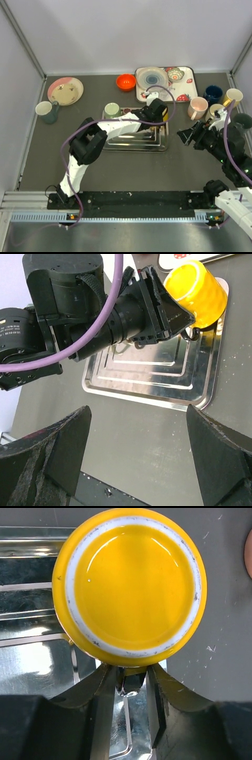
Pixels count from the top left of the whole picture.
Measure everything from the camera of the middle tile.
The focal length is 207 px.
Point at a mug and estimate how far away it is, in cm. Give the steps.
Position in the image: (196, 293)
Edges: (179, 265), (215, 321)
Size in pixels = sqrt((215 - 179)**2 + (321 - 265)**2) = 67 px
Actual size ~ 10.7 cm
Depth = focal length * actual size / size in pixels = 207 * 10.7 / 67 = 33.1 cm
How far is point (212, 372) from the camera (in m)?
0.36
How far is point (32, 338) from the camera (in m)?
0.21
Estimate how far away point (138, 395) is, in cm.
43.9
